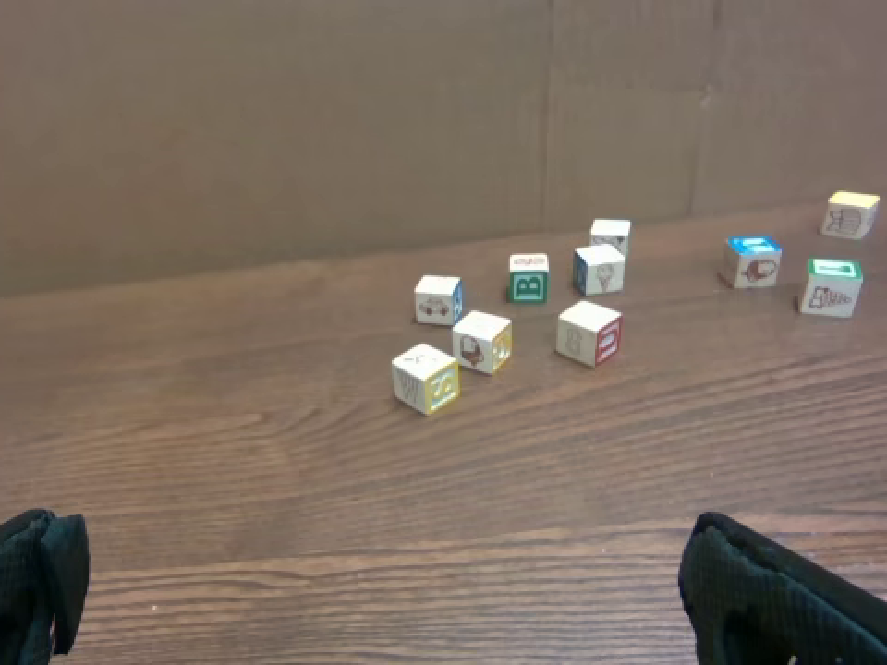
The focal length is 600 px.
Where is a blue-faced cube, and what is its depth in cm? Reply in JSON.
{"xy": [751, 268], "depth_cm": 45.6}
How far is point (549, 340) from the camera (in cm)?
43.8
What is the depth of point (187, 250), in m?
0.647
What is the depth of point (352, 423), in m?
0.385
